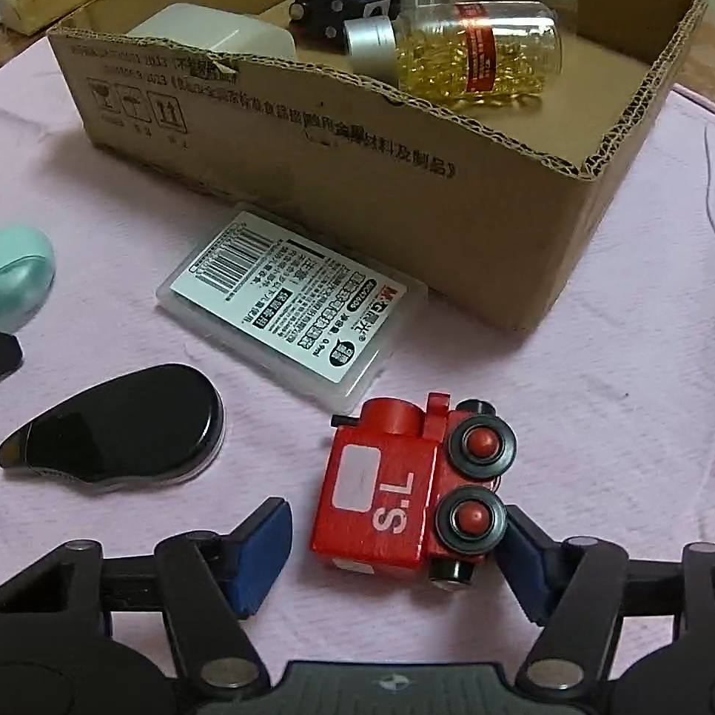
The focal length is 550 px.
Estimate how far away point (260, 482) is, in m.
0.167
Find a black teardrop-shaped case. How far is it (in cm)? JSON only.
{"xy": [138, 427], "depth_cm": 16.1}
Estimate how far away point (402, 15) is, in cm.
19.7
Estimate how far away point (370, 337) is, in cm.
18.0
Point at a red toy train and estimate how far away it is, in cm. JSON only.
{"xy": [410, 484], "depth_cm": 13.8}
